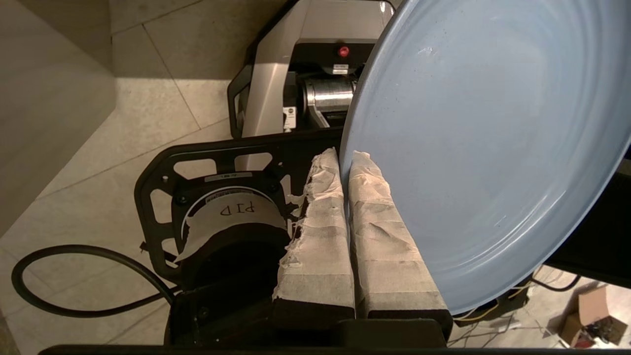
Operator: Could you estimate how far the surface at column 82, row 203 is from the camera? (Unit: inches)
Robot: About 39.8 in
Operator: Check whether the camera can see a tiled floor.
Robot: Yes
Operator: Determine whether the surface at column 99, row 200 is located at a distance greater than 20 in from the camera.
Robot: Yes
